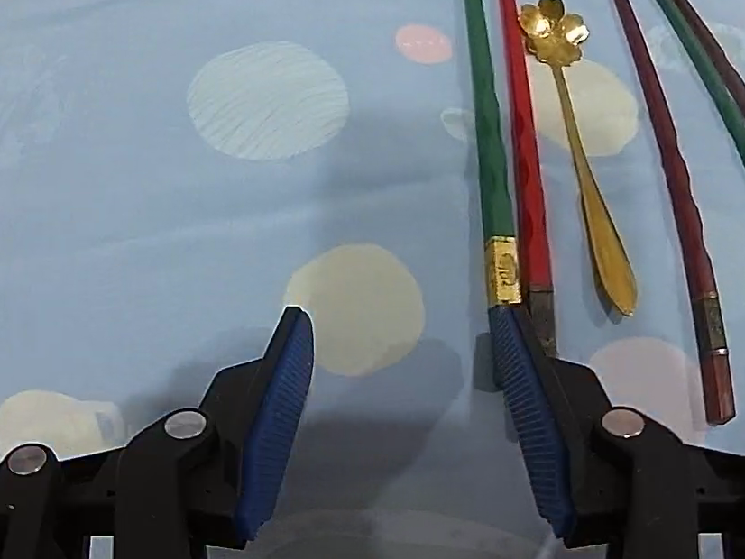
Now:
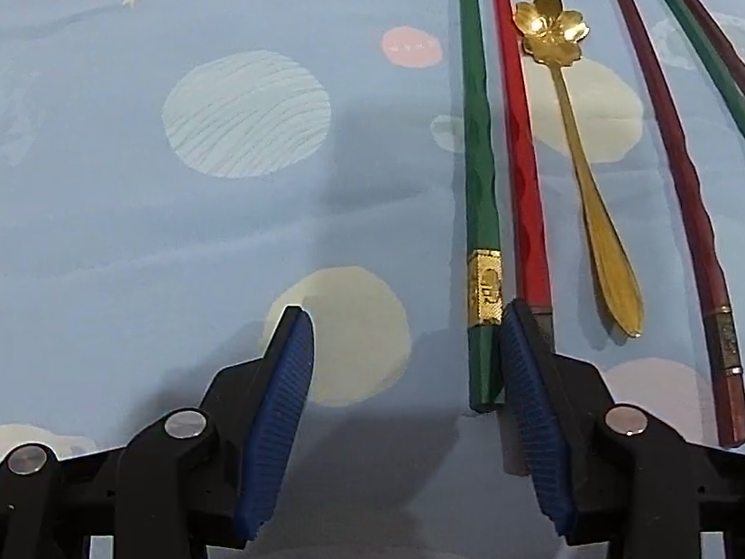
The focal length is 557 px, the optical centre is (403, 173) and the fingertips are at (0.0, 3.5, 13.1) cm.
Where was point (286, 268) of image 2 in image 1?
[307, 244]
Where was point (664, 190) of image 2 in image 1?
[657, 184]
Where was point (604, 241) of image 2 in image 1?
[601, 229]
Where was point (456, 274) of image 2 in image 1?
[470, 256]
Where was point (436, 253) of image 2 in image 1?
[449, 235]
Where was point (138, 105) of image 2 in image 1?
[162, 90]
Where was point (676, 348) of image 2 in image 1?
[666, 329]
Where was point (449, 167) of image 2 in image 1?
[461, 156]
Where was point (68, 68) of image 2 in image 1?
[93, 53]
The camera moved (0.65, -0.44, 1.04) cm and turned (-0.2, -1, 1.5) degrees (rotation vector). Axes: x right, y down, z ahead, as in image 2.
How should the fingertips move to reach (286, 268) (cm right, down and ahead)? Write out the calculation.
Same point in image 1: (307, 244)
Lens distortion: small
Without the rotation = (307, 244) rotated by (0.2, 1, -1.5) degrees = (319, 244)
Disparity in x = 319 − 286 = 33 px
Pixels from centre = 319 − 403 = -84 px
Depth = (focal length × move right − pixels from centre × move ahead) ÷ disparity = (557 × 0.65 − (-84) × 1.04) ÷ 33 = (362.05 − (-87.36)) ÷ 33 = 449.41 ÷ 33 = 13.6 cm
Right of the camera = (x − centre x) × depth ÷ focal length = (286 − 403) × 13.6 ÷ 557 = -2.9 cm
Down from the camera = (y − centre y) × depth ÷ focal length = (268 − 173) × 13.6 ÷ 557 = 2.3 cm
From the fingertips = (right, down, depth) − fingertips = (-2.9, 2.3, 13.6) − (0.0, 3.5, 13.1) = (-2.9, -1.2, 0.5) cm
Is that point where the fingertips would close? maybe
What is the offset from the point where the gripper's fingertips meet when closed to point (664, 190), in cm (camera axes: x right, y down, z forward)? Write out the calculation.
Same point in image 1: (657, 184)
Lens distortion: large, but it has little effect on this depth
Without the rotation = (657, 184) rotated by (0.2, 1, -1.5) degrees = (669, 175)
Disparity in y = 175 − 190 = -15 px
Pixels from centre = 175 − 173 = 2 px
Depth = (focal length × move down − pixels from centre × move ahead) ÷ disparity = (557 × (-0.44) − 2 × 1.04) ÷ (-15) = (-245.08 − 2.08) ÷ (-15) = -247.16 ÷ (-15) = 16.5 cm
Right of the camera ≈ 8.4 cm
Down from the camera ≈ 0.5 cm
From the fingertips = (right, down, depth) − fingertips = (8.4, 0.5, 16.5) − (0.0, 3.5, 13.1) = (8.4, -3.0, 3.4) cm
Is that point where the fingertips would close? no
